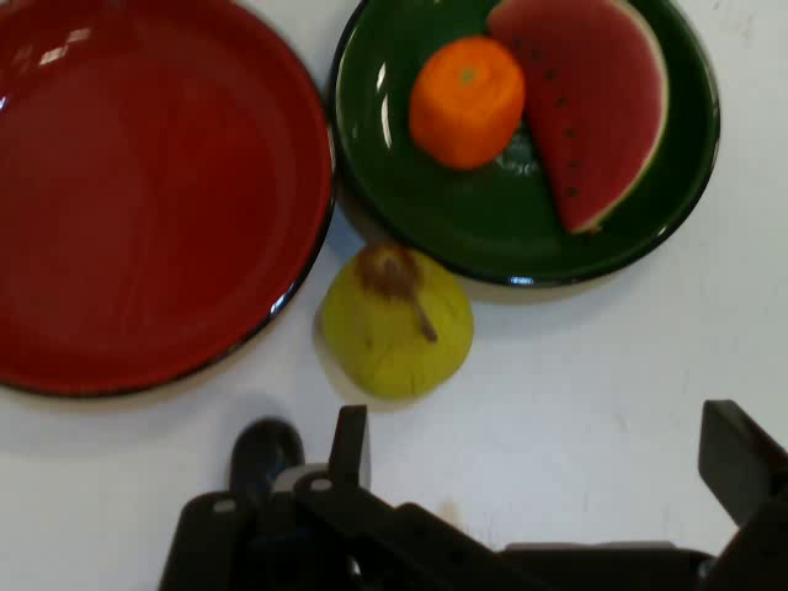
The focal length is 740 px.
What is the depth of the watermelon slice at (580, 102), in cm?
40.3
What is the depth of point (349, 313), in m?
0.35
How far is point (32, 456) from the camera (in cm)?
38.7
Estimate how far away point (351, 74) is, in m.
0.44
